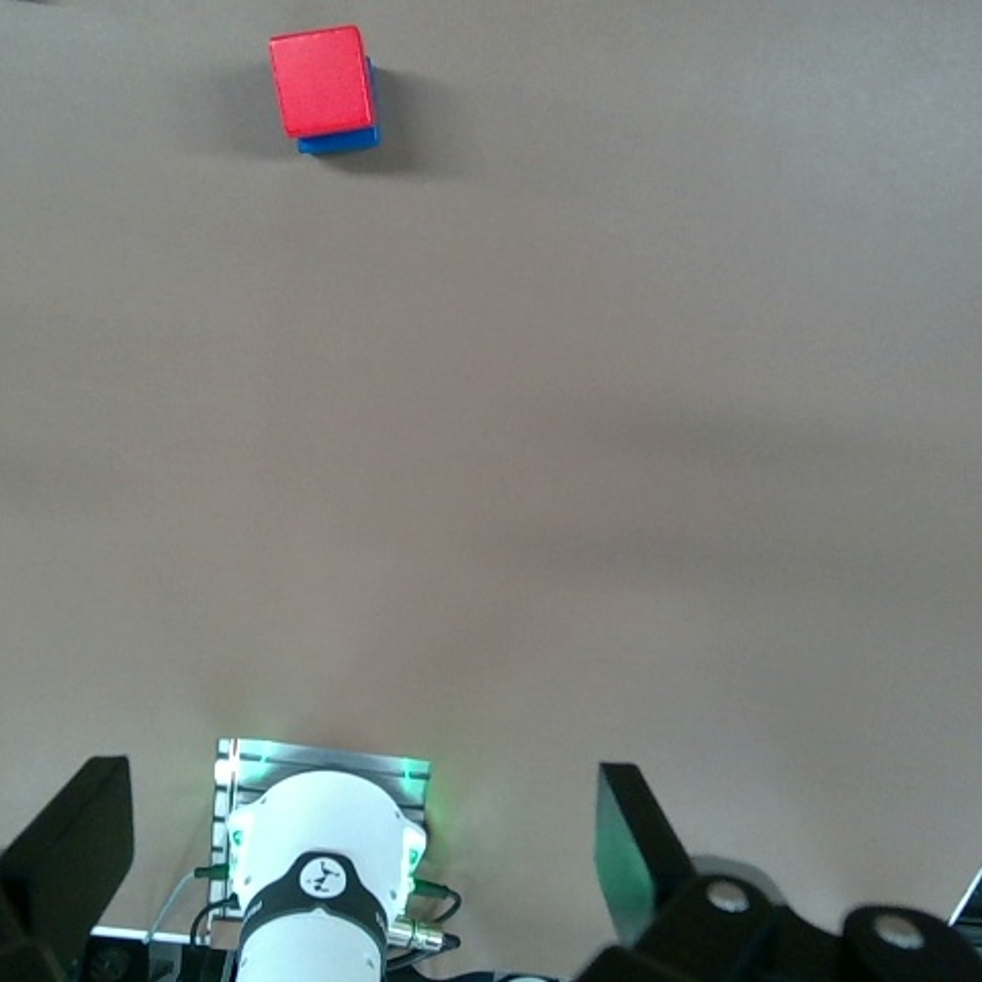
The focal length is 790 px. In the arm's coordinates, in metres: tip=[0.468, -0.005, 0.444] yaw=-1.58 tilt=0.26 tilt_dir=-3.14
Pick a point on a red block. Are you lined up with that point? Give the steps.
Red block: pixel (322, 70)
Spot straight below the gripper: (399, 354)
Gap right in the image ≈ -0.037 m
Gap up in the image ≈ 0.175 m
Image right, in the arm's axes = (cos(yaw), sin(yaw)) = (cos(-1.58), sin(-1.58)) = (-0.009, -1.000)
Image up, in the arm's axes = (-sin(yaw), cos(yaw)) = (1.000, -0.009)
Move = gap right × image right + gap up × image up = -0.037 × (-0.009, -1.000) + 0.175 × (1.000, -0.009) = (0.175, 0.035) m
Goal = tip + move = (0.468, -0.005) + (0.175, 0.035) = (0.643, 0.030) m
Length of the move = √(0.175² + 0.035²) = 0.178 m
Lined up (within 0.02 m)? 0.178 ≥ 0.02, so no
